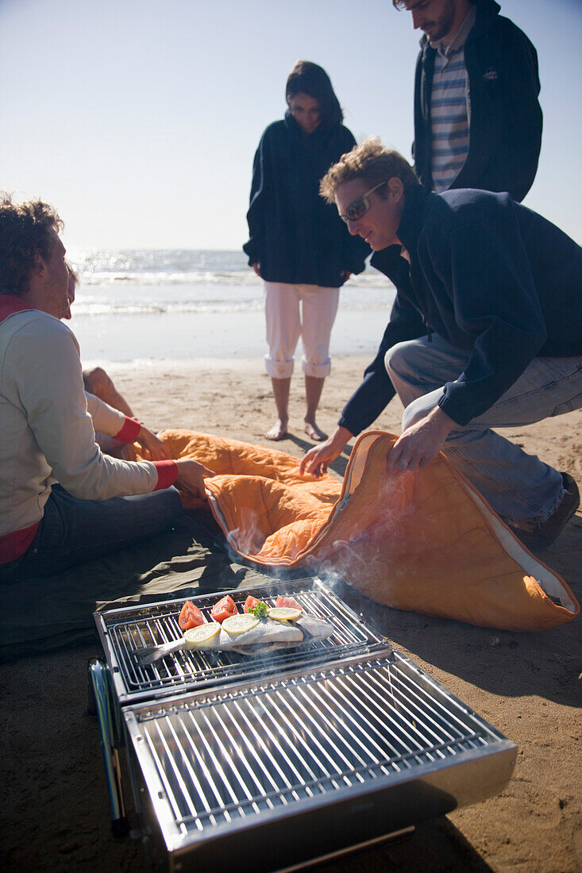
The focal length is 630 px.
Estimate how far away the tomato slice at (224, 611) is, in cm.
222.9
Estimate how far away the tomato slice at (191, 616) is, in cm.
217.6
